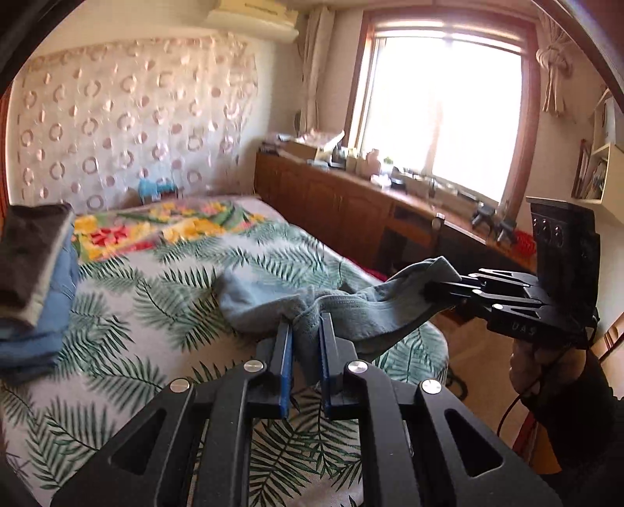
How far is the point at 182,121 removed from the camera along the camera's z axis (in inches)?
61.78

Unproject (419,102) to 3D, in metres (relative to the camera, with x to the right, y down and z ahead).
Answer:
(0.880, -1.239, 1.415)

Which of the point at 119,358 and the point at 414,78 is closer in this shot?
the point at 119,358

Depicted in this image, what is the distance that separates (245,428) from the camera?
5.5cm

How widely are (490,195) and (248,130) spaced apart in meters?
2.117

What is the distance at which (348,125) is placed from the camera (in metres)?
1.818

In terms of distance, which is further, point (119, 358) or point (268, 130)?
point (268, 130)

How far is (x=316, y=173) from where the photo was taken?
170.9 centimetres

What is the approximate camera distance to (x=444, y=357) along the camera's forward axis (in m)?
0.311

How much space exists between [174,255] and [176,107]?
1822 mm

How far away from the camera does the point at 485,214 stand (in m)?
1.084

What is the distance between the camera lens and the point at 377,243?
147.7 centimetres

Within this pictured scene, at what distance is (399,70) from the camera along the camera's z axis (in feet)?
4.632

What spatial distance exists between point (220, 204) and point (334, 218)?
2.586 ft

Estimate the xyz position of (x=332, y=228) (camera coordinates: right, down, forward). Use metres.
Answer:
(0.192, -0.245, 1.725)

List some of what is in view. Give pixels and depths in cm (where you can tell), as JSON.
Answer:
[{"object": "blue pants", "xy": [351, 312]}, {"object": "bed", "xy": [156, 312], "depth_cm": 28.9}, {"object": "window", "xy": [441, 109]}]

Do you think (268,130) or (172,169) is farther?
(268,130)

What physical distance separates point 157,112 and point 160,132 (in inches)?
7.31
